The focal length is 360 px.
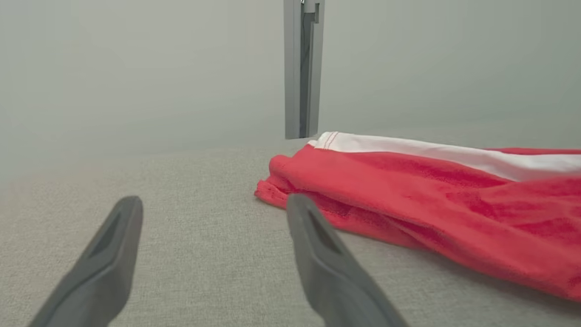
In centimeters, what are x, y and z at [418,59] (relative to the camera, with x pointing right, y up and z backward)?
(24.5, 20.3, -77.3)

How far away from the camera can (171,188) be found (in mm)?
363

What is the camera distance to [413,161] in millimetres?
360

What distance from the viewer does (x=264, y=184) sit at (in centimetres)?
33.6

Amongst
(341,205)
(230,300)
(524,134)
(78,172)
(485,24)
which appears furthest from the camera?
(485,24)

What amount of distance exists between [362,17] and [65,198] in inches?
23.80

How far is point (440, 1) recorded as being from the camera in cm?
72.8

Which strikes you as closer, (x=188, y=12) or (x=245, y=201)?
(x=245, y=201)

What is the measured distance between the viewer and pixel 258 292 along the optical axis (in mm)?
241

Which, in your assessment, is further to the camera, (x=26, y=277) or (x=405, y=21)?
(x=405, y=21)

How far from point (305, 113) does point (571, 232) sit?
1.901 ft

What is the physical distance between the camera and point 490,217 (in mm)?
291

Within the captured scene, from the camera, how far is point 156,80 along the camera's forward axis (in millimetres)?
685

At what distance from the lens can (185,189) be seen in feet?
1.18

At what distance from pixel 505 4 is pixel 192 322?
31.62 inches

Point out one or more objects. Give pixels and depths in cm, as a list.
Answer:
- garment (487, 209): 29.7 cm

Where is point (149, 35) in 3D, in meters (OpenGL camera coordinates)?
(-0.259, 0.240, -0.648)

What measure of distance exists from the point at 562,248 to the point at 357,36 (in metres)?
0.57
